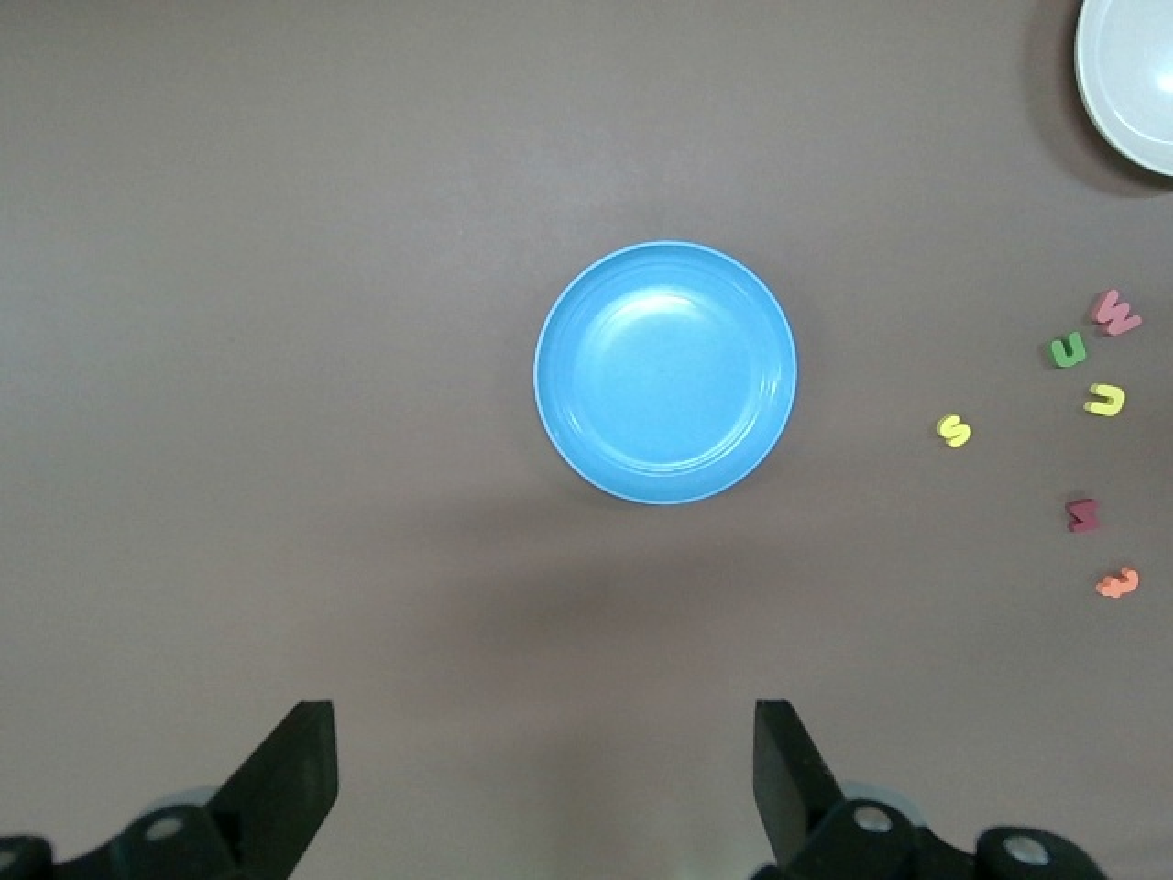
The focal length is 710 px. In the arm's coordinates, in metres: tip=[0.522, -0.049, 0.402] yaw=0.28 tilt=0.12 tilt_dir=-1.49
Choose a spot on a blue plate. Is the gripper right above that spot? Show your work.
Blue plate: pixel (666, 373)
Going straight down, the gripper lands at: (591, 424)
Offset right in the picture ≈ 0.058 m
Offset up in the picture ≈ 0.039 m
Picture right, in the arm's axes = (cos(yaw), sin(yaw)) = (cos(0.28), sin(0.28)) = (0.961, 0.276)
Picture up, in the arm's axes = (-sin(yaw), cos(yaw)) = (-0.276, 0.961)
Move = offset right × picture right + offset up × picture up = 0.058 × (0.961, 0.276) + 0.039 × (-0.276, 0.961) = (0.045, 0.053) m
Target = tip + move = (0.522, -0.049) + (0.045, 0.053) = (0.567, 0.004) m
Length of the move = √(0.045² + 0.053²) = 0.070 m
Lined up (within 0.02 m)? 0.070 ≥ 0.02, so no
